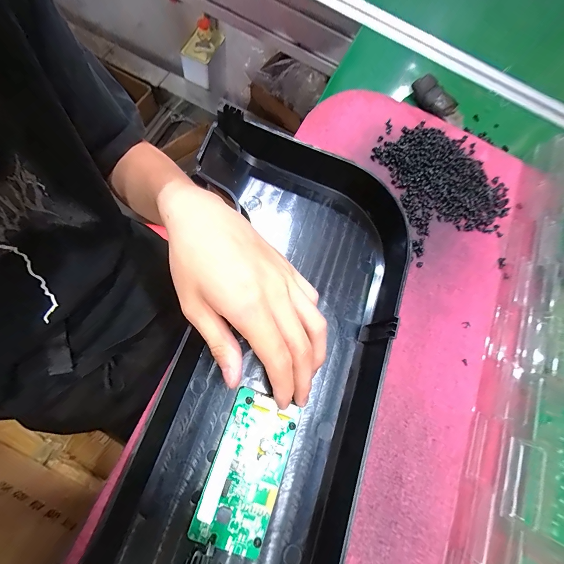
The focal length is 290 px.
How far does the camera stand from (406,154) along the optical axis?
0.294 m

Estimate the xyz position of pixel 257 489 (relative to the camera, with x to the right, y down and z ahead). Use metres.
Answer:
(-0.017, 0.142, 0.195)

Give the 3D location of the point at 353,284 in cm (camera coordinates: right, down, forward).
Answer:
(6.4, 0.2, 25.6)

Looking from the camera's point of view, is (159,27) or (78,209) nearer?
(78,209)

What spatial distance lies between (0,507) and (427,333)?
690 millimetres

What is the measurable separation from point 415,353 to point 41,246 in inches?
14.90

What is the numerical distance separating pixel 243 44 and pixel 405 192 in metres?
1.110

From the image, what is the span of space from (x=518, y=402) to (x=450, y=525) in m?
0.109

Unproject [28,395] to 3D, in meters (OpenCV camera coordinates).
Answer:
(-0.310, 0.139, 0.350)

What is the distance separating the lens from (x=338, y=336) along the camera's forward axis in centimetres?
23.8

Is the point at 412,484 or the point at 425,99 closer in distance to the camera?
the point at 412,484

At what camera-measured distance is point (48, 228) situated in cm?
29.0

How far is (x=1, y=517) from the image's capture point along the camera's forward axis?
44.4 cm

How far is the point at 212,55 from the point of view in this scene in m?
1.033

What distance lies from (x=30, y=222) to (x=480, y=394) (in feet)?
1.439

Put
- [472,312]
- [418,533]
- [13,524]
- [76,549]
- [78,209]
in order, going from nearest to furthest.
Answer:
[76,549]
[418,533]
[472,312]
[78,209]
[13,524]

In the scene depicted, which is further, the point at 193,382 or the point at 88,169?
the point at 88,169

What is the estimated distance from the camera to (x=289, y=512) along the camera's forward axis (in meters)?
0.201

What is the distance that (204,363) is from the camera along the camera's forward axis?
217 mm

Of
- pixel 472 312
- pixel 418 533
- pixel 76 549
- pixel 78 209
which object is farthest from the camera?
pixel 78 209

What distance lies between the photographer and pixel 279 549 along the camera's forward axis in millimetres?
194

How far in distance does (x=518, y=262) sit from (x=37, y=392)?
21.66 inches

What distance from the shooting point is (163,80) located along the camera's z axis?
41.46 inches
